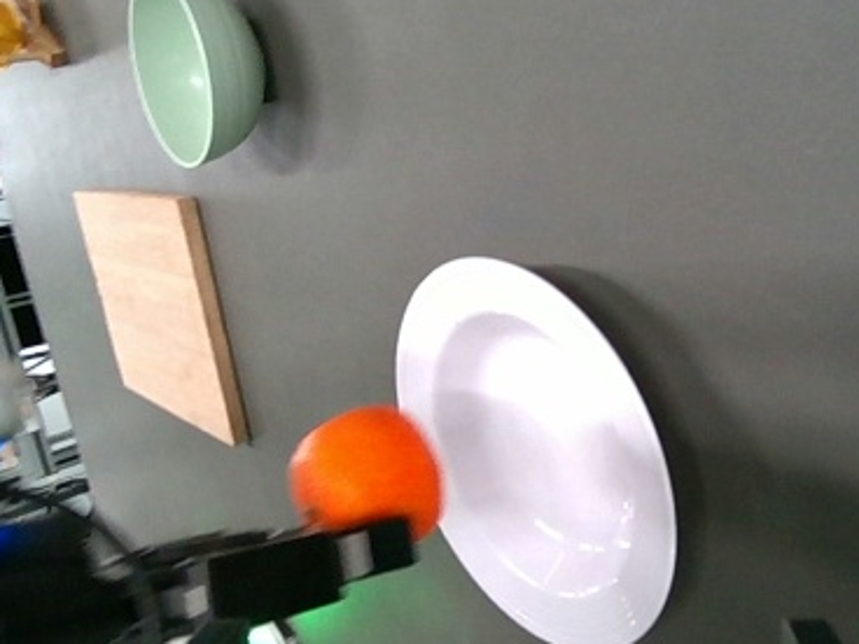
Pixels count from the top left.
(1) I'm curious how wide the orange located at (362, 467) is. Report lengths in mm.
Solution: Something like 73 millimetres.
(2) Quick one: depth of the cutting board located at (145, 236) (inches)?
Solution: Close to 34.4 inches.
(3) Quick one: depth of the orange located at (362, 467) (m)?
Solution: About 0.430 metres from the camera.
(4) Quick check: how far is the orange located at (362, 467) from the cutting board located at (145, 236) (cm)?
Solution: approx 56.2 centimetres
